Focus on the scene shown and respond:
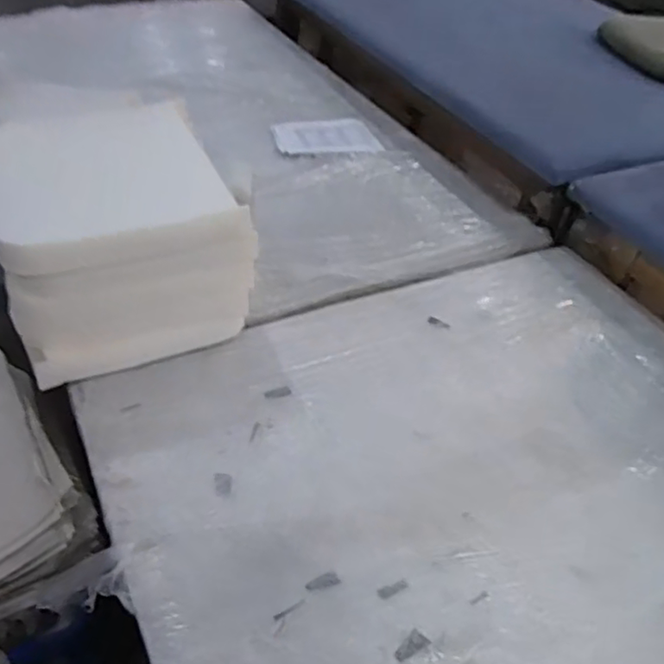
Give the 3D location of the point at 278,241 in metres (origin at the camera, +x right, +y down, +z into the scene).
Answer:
(-0.125, -0.198, 1.379)

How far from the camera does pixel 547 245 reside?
156.9 cm

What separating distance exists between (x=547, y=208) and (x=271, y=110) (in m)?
0.91

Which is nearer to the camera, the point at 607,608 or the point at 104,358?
the point at 607,608

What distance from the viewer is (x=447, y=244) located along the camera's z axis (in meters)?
1.52

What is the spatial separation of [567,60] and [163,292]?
5.498 ft

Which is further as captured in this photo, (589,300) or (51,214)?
(589,300)

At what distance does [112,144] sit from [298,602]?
0.84m

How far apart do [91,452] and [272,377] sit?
356 mm

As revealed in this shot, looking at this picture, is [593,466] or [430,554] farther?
[593,466]

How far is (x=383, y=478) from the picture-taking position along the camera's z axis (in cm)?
102.7

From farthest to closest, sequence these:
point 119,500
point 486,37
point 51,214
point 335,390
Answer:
1. point 486,37
2. point 335,390
3. point 51,214
4. point 119,500

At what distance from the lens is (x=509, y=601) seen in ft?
2.98

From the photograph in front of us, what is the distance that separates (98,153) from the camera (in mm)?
1079

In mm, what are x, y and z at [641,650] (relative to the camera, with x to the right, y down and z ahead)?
(412, 435, 882)

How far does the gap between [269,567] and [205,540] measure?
0.10 m

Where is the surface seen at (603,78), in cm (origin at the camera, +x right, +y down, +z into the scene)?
(79.7, -75.6, 206.3)

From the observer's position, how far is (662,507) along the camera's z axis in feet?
3.51

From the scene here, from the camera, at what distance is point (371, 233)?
4.920 ft

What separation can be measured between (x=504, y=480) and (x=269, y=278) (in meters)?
0.60

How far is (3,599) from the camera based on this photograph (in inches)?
37.90

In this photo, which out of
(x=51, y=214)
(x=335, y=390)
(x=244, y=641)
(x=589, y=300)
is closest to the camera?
(x=244, y=641)

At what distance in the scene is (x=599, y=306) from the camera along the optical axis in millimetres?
1428
